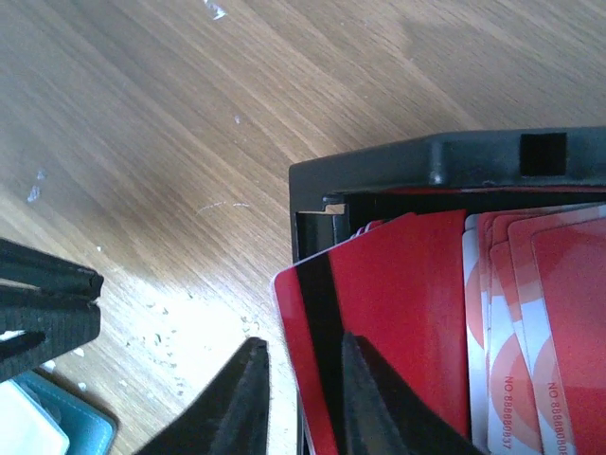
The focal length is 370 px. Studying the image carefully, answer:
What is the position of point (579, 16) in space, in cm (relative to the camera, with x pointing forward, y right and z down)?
(12.3, 9.2, -7.1)

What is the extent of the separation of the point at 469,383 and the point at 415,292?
0.048m

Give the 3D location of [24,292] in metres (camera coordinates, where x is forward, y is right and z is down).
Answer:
(0.108, -0.083, 0.019)

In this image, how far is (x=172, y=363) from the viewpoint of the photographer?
0.171 m

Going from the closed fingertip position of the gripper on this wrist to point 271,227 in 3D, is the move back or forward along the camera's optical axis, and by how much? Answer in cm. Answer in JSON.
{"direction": "forward", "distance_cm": 5.8}

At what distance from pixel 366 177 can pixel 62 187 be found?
158 millimetres

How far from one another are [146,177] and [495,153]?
0.145 m

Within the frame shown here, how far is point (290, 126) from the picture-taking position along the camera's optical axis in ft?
0.485

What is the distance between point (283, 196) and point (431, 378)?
85 mm

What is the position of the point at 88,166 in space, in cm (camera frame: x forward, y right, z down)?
(17.0, -10.0, -2.9)

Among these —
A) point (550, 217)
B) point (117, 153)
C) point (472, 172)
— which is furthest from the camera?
point (117, 153)

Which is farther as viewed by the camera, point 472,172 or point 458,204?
point 458,204

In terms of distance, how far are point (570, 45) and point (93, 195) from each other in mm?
200

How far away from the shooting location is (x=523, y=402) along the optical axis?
12.3cm

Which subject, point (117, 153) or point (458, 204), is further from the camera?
point (117, 153)

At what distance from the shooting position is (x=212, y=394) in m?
0.064

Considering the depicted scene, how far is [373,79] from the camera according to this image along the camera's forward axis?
139 mm

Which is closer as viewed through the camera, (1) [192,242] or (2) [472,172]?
(2) [472,172]

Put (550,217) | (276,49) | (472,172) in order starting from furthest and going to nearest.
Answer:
(276,49)
(550,217)
(472,172)

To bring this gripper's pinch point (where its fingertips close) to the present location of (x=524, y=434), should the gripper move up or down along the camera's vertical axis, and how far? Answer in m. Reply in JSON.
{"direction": "down", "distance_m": 0.037}

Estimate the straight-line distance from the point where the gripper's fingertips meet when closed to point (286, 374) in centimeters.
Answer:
7.1

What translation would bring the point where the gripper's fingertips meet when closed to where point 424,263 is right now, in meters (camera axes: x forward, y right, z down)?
(0.014, 0.035, -0.023)

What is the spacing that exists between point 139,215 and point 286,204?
6.9 centimetres

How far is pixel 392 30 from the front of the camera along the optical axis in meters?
0.136

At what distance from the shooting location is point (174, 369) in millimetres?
171

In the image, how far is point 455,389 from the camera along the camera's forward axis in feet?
0.400

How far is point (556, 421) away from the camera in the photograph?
12.2cm
